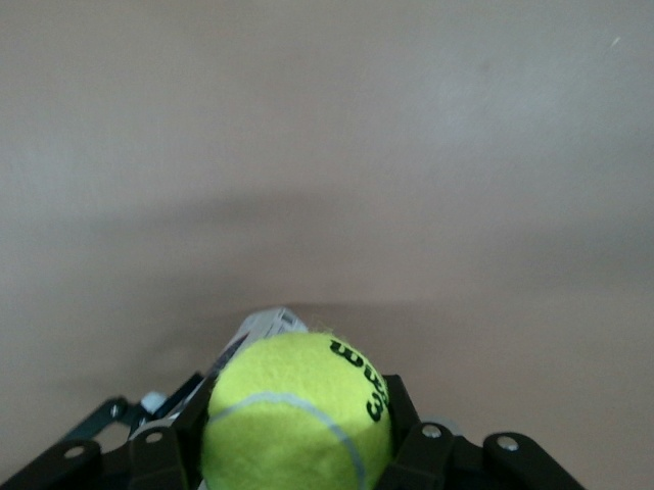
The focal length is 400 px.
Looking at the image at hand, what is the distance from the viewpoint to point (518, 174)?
37.5 cm

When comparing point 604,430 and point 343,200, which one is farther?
point 604,430

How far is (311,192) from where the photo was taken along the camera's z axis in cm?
39.1

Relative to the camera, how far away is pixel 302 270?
0.409m

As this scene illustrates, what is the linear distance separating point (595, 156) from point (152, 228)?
0.440 m

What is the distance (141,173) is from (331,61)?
0.713 feet

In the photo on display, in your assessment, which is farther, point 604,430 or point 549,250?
point 604,430

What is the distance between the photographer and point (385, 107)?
1.213ft

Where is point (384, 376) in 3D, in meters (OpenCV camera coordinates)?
(0.022, 0.052, 0.158)

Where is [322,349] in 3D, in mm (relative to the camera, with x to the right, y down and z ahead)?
(-3, 36, 139)

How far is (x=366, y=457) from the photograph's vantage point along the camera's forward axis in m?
0.121

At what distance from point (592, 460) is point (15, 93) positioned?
0.720 m

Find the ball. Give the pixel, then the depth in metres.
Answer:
(298, 413), 0.119 metres

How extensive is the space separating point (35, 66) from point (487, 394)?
57.0 cm

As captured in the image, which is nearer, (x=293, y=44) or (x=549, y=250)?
(x=293, y=44)

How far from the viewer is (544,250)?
1.278 feet

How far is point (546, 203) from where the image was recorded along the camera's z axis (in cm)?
38.0

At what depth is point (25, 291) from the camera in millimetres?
434
